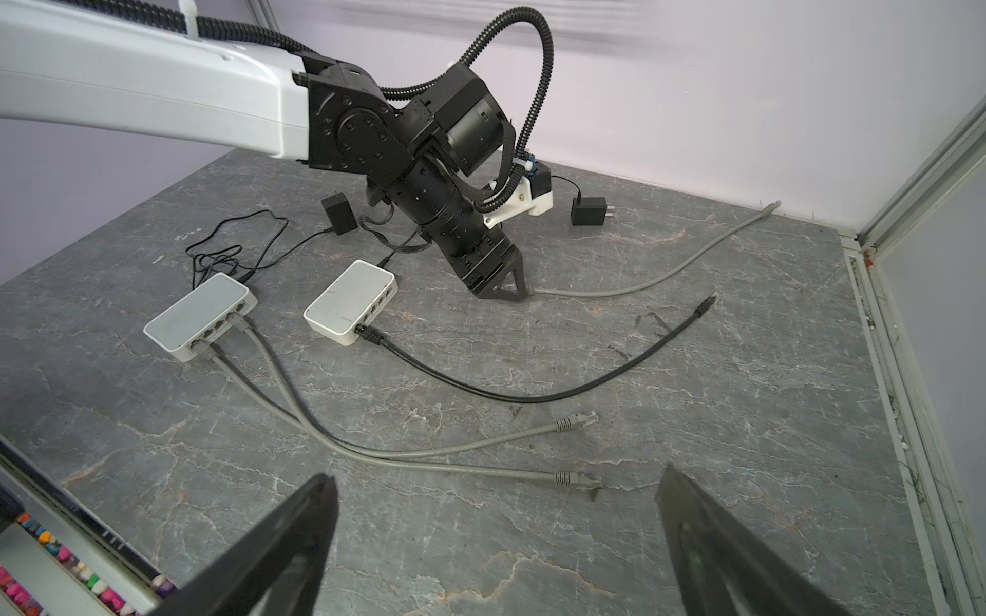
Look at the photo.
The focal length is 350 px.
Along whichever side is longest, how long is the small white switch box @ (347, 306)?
around 10.7 cm
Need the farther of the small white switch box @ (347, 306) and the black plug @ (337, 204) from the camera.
the black plug
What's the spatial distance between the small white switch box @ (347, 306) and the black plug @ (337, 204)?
around 17.4 cm
